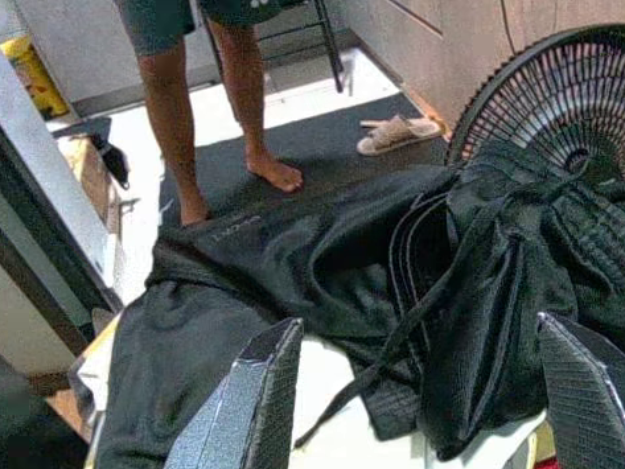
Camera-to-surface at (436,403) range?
24.3 centimeters.
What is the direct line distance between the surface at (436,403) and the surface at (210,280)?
18.5 centimeters.
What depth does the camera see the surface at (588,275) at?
28.0 centimeters.
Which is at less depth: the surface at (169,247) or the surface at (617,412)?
The surface at (617,412).
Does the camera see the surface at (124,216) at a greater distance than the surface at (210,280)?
Yes.
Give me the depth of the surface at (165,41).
125.1 centimeters.
